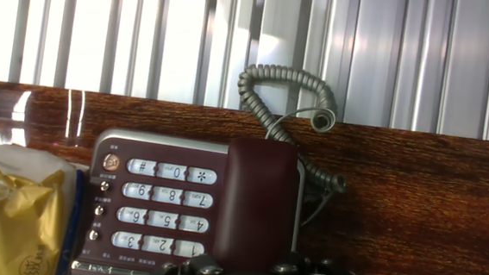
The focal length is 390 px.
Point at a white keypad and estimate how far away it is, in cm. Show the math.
Location: (140, 166)
Endpoints: (127, 165), (153, 168)
Size in pixels = sqrt((153 - 127)**2 + (168 - 165)**2) = 26 px
True size ~ 2.1 cm
Distance = focal length * true size / size in pixels = 390 * 2.1 / 26 = 31.5 cm
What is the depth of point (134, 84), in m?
0.33
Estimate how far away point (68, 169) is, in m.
0.28
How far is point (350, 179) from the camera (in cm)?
32.4
